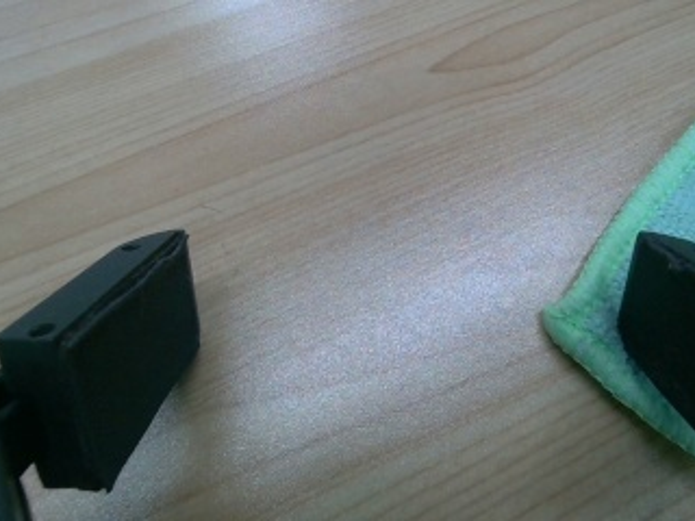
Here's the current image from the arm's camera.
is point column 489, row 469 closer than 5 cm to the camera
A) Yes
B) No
B
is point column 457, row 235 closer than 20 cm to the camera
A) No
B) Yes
B
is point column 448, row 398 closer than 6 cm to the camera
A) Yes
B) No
B
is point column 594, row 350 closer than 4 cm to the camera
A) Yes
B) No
B
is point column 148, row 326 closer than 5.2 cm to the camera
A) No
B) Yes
A
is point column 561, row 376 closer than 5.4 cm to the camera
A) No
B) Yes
A
